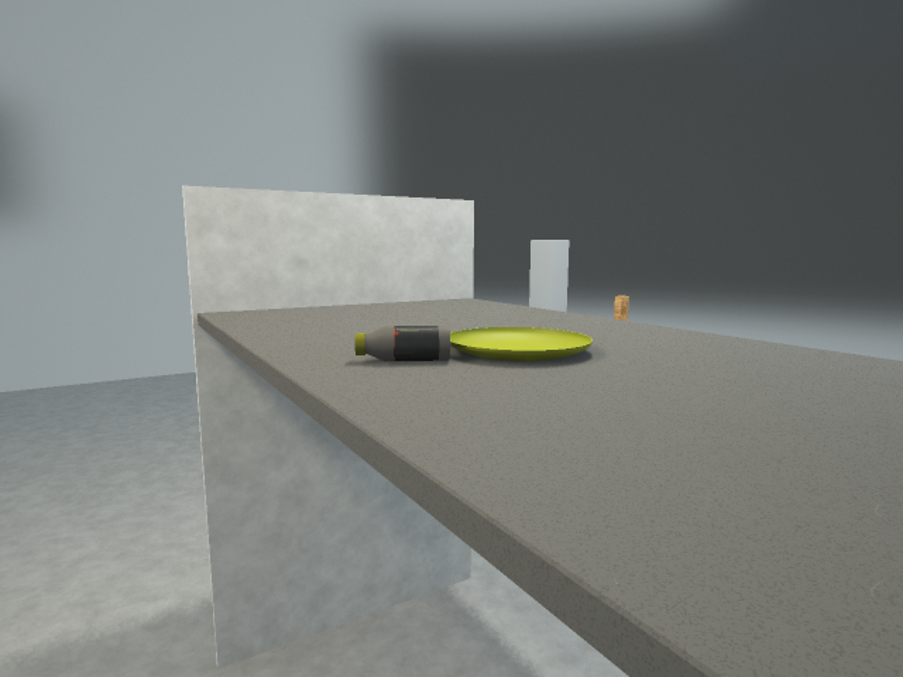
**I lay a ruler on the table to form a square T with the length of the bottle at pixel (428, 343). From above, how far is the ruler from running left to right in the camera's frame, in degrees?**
84

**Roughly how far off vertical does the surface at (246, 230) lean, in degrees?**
0

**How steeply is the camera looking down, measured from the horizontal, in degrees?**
9

